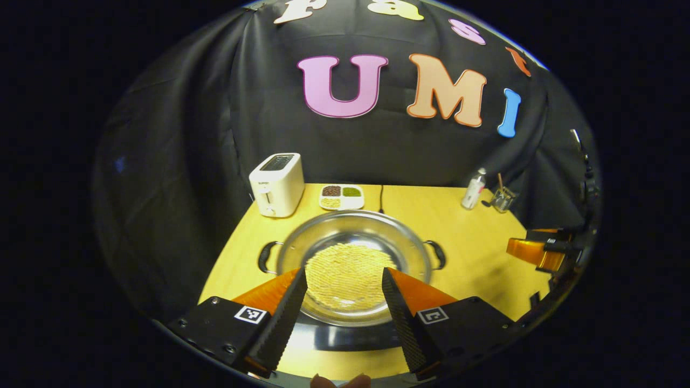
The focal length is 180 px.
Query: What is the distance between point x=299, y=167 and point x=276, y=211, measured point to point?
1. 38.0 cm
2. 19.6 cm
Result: 2
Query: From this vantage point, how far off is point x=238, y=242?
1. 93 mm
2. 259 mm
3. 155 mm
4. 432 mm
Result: 4
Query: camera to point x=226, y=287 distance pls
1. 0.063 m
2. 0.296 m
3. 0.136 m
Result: 2
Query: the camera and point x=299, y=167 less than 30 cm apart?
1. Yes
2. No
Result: 2
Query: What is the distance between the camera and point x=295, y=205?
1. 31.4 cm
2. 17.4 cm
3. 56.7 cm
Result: 3
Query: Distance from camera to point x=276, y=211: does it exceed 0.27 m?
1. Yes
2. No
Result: 1
